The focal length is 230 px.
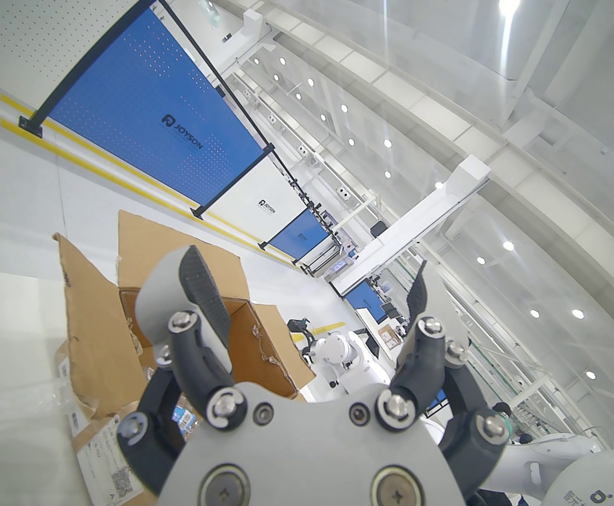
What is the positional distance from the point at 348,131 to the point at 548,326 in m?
11.110

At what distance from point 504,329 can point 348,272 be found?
6580mm

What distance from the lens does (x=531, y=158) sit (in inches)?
229.64

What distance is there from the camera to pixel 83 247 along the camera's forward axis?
1.122 metres

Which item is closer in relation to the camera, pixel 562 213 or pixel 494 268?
pixel 562 213

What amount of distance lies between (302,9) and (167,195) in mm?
11419

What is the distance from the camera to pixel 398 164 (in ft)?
30.223

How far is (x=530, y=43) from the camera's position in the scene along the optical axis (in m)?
4.444

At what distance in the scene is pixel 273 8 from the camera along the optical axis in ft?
31.544

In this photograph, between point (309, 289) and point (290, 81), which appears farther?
point (290, 81)

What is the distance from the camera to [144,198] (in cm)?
189.3

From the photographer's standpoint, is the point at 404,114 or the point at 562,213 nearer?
the point at 562,213

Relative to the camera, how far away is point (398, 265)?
31.902ft

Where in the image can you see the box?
[96,335]

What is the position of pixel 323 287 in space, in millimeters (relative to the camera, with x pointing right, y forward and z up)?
(285, 6079, -915)

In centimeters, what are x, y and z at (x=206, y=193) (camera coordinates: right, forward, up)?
(-118.4, 250.3, 65.9)

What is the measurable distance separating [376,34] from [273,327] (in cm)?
1037.2

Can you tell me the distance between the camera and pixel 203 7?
8.834 m
